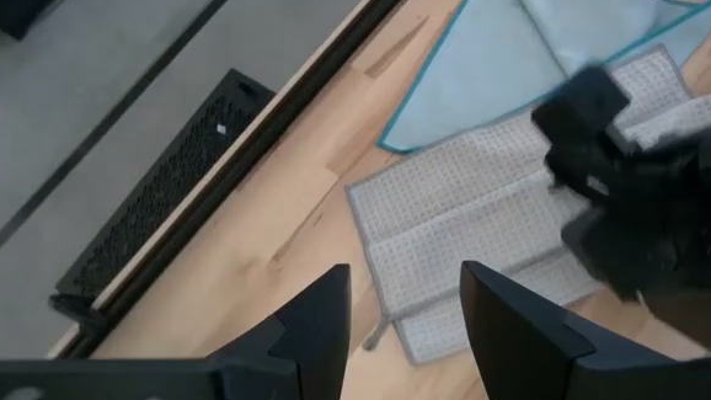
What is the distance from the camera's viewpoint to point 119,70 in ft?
6.105

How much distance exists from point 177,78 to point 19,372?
1.942 m

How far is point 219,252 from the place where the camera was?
0.444 m

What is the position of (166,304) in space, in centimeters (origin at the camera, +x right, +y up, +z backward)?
(-20.8, -11.6, -44.0)

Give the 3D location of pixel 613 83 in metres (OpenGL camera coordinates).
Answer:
(0.175, 0.080, -0.266)

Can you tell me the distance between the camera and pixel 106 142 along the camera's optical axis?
173.6cm

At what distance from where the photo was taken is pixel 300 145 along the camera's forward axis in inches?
18.26

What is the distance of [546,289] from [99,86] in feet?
6.944

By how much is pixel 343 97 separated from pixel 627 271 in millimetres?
343

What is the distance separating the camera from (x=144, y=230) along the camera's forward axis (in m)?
0.816

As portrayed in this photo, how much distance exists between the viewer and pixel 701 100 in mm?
363

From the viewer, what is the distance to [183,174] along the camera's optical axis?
832 mm

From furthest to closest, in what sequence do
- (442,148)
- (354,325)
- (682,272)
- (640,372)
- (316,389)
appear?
(442,148) > (354,325) > (682,272) > (316,389) > (640,372)

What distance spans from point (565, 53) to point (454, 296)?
28.0 centimetres

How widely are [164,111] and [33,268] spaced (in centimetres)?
81.9

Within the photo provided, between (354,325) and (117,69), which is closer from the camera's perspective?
(354,325)

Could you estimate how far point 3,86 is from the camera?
2.037 meters

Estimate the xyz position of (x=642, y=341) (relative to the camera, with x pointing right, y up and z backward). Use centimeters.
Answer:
(23.7, -11.7, -31.5)

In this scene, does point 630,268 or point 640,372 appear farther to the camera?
point 630,268

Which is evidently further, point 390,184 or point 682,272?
point 390,184

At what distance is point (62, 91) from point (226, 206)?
1.981 meters

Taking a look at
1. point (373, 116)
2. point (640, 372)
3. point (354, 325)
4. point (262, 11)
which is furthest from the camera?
point (262, 11)

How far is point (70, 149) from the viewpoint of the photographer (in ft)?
5.836
